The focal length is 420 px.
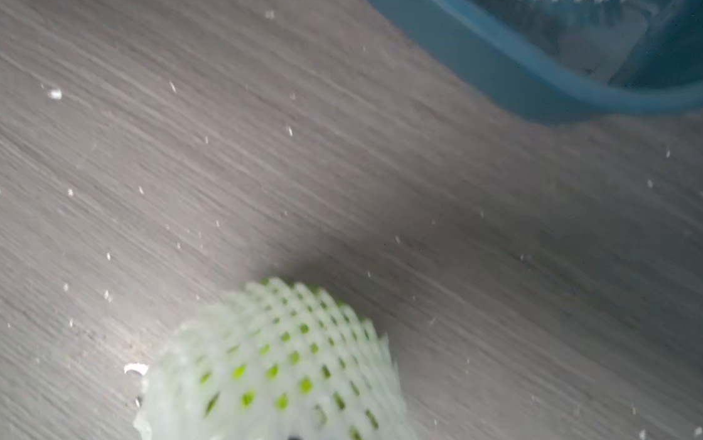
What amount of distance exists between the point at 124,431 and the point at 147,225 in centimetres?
9.2

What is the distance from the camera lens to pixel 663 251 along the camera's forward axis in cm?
18.7

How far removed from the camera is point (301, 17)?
19.8 centimetres

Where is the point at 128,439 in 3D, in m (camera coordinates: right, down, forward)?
(-0.106, 0.097, 0.194)

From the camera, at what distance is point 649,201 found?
18.8cm

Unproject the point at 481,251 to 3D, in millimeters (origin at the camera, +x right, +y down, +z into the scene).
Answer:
(56, 13, 190)

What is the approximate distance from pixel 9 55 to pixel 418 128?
0.696ft

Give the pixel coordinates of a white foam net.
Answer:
(278,374)

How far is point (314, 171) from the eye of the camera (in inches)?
7.66

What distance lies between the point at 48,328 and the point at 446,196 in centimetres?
20.1

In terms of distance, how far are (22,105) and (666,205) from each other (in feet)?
1.00

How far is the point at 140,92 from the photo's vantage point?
20.0cm

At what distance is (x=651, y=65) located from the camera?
0.18 metres

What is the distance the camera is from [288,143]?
0.20m

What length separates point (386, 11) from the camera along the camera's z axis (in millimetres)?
180
